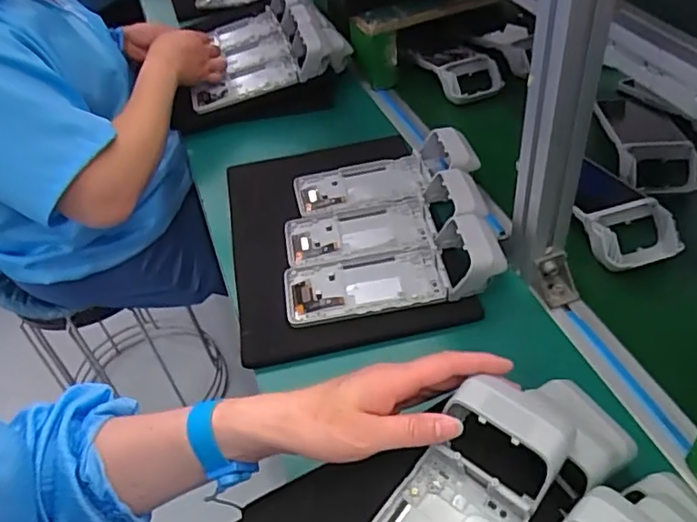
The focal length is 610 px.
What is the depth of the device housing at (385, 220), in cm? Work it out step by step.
Endpoints: (287, 256), (480, 195)
Actual size ≈ 23.2 cm
Apparent size = √((480 - 287)² + (256 - 195)²) = 202 px
Depth = focal length · actual size / apparent size = 610 · 23.2 / 202 = 70.1 cm
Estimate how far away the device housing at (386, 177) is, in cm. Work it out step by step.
Endpoints: (299, 208), (472, 147)
Actual size ≈ 23.0 cm
Apparent size = √((472 - 299)² + (208 - 147)²) = 183 px
Depth = focal length · actual size / apparent size = 610 · 23.0 / 183 = 76.7 cm
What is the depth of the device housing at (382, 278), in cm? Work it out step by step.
Endpoints: (285, 311), (500, 244)
Actual size ≈ 23.7 cm
Apparent size = √((500 - 285)² + (311 - 244)²) = 225 px
Depth = focal length · actual size / apparent size = 610 · 23.7 / 225 = 64.3 cm
